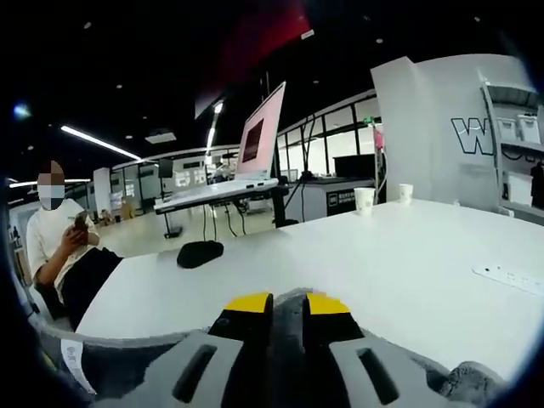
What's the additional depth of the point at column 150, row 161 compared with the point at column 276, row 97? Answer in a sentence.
Subtracting the depth of the point at column 276, row 97 from that of the point at column 150, row 161 gives 422 centimeters.
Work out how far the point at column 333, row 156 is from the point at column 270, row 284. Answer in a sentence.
The straight-line distance between the point at column 333, row 156 and the point at column 270, row 284 is 422 centimeters.
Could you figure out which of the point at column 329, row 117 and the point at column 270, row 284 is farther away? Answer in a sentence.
Of the point at column 329, row 117 and the point at column 270, row 284, the one farther from the camera is the point at column 329, row 117.
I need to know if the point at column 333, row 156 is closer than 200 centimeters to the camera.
No
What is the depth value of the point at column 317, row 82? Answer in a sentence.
The depth of the point at column 317, row 82 is 267 centimeters.
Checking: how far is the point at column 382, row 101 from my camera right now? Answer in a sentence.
The distance from the camera to the point at column 382, row 101 is 194 centimeters.
